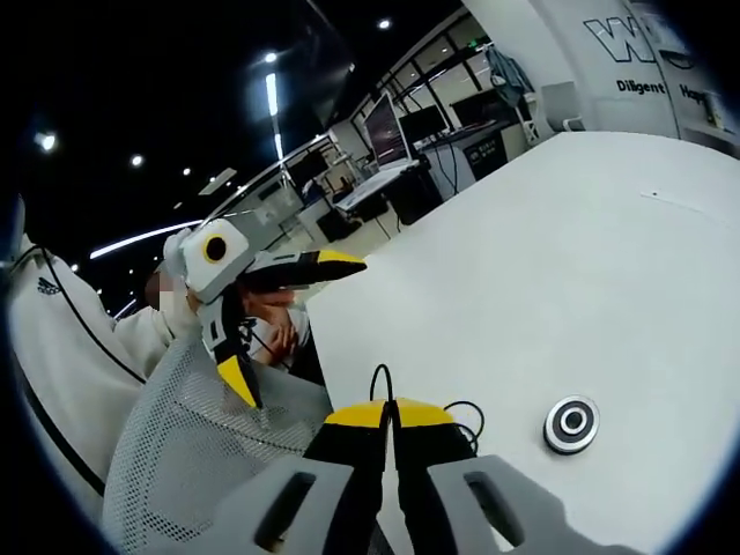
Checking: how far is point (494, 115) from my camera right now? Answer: 186.0 centimeters or so.
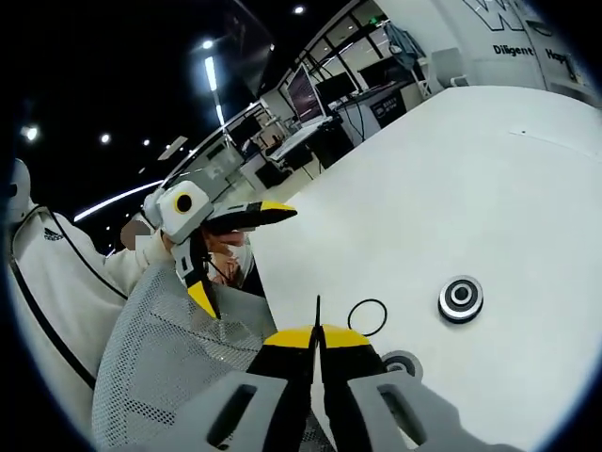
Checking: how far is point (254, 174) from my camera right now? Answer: 377.5 centimeters or so.
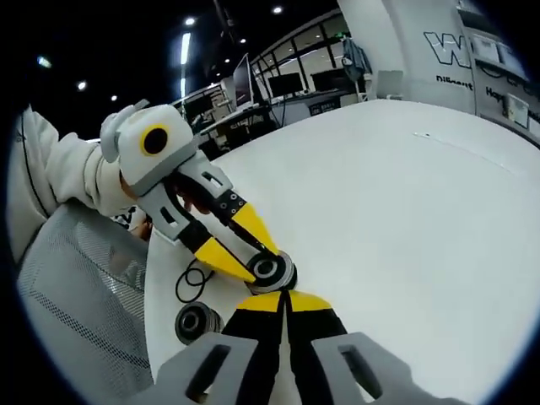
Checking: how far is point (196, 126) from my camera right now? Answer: 332.0 centimeters or so.
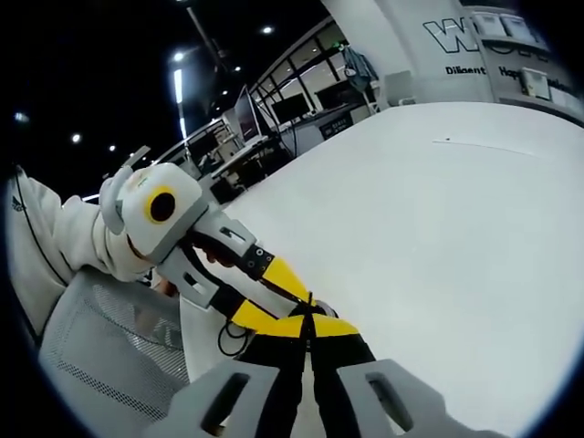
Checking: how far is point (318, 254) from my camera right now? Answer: 22.2 centimeters or so.
